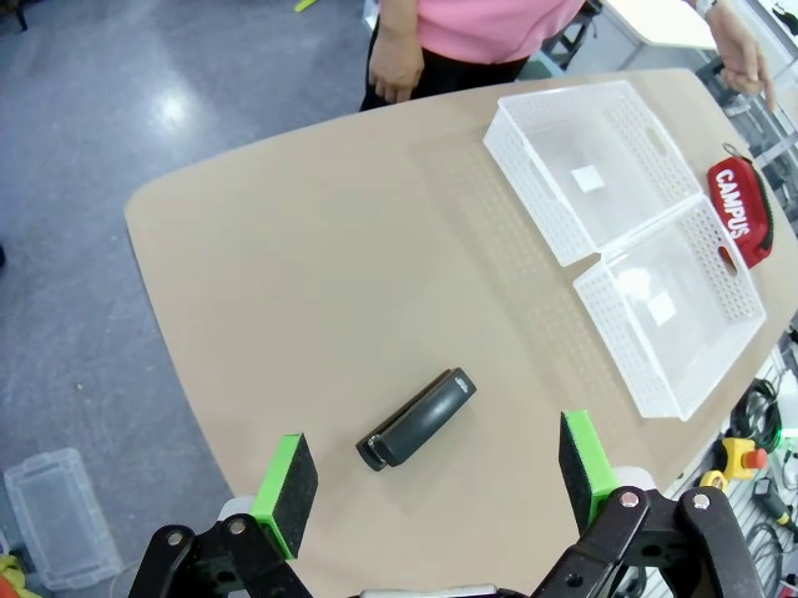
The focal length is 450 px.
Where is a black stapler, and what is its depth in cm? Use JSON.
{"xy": [389, 445], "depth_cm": 35.7}
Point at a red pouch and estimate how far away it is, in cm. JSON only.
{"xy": [738, 192], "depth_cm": 62.9}
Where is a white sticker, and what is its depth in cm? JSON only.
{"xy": [589, 180], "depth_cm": 58.7}
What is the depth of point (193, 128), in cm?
145.3
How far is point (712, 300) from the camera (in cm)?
59.7
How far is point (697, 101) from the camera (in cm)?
79.3
